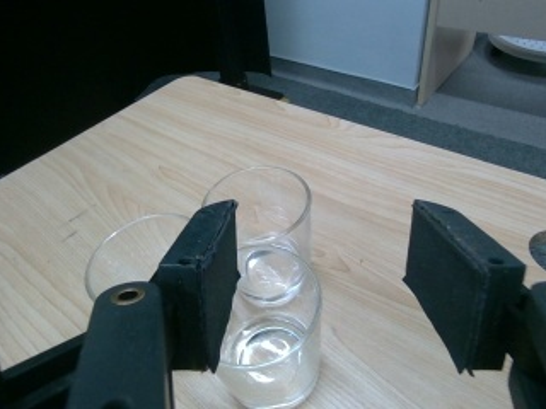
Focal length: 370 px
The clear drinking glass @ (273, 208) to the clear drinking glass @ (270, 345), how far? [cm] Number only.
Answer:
9.6
